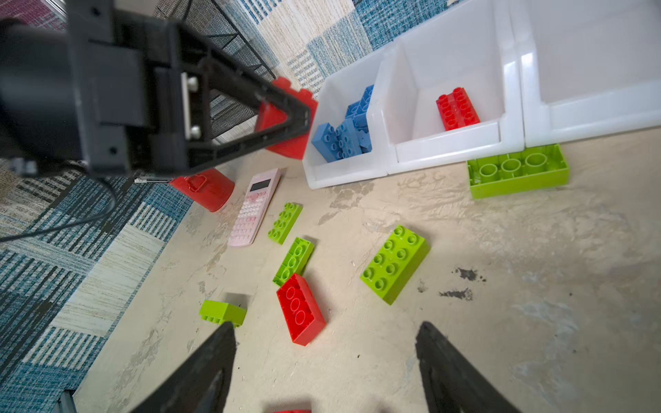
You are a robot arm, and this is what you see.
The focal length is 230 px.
Suppose the green brick located at (283, 224) is pushed on its right side, camera view. Does it slide toward the green lego located at (531, 169)? -> no
The green lego located at (531, 169) lands on which side, left or right, if the image is flipped side-to-side? -> left
Slicing the image top to bottom at a point between the green brick located at (283, 224) and the red lego located at (458, 112), would the red lego located at (458, 112) be in the left or right half? -> right
